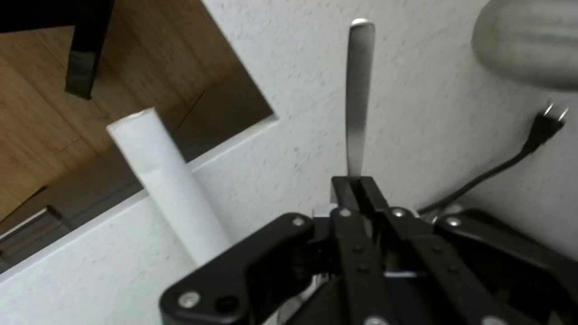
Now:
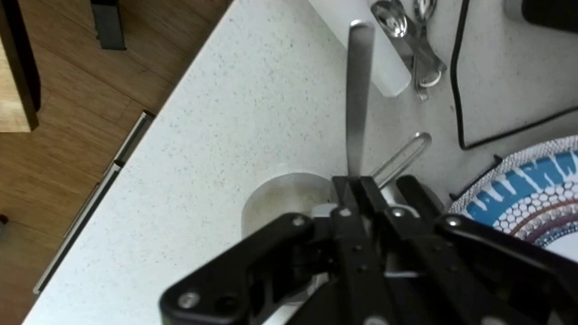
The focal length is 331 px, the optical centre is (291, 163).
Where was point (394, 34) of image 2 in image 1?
hidden
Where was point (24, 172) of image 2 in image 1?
out of view
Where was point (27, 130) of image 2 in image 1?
out of view
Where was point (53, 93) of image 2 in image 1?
[2, 105]
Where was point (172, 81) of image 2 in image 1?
hidden
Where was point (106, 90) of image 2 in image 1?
[58, 121]
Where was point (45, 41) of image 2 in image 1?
[15, 60]
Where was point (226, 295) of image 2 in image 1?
on the gripper
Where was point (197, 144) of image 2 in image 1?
[45, 309]
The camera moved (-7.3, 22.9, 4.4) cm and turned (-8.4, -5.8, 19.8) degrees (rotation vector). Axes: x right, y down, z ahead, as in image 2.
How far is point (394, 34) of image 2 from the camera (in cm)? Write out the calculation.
Same point in image 1: hidden, so can't triangulate
Depth: about 38.0 cm
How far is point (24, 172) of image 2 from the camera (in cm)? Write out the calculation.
Same point in image 1: out of view, so can't triangulate
Depth: about 141.7 cm
